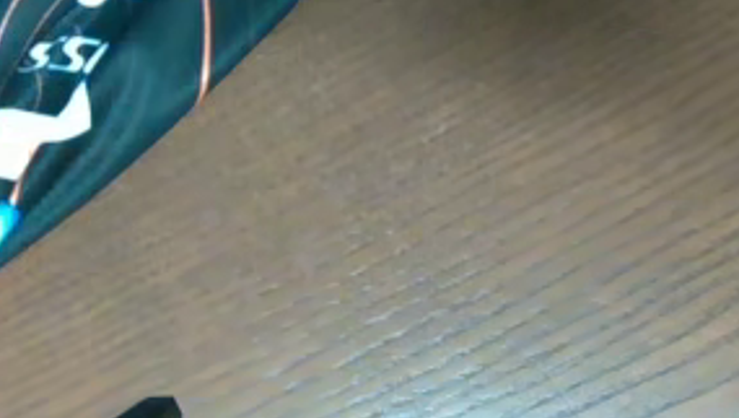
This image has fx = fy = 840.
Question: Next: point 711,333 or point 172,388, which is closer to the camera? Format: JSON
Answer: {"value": "point 711,333"}

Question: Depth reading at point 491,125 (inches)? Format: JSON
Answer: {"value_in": 9.0}

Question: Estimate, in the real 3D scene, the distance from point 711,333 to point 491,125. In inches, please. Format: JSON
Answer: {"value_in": 3.2}

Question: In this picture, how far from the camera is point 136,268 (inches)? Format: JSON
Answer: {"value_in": 10.0}

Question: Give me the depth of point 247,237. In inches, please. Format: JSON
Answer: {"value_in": 9.7}

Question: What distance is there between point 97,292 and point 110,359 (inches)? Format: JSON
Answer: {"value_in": 0.8}

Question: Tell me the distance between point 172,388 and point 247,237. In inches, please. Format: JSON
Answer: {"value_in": 1.9}

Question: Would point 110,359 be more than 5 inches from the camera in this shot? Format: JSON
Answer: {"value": true}

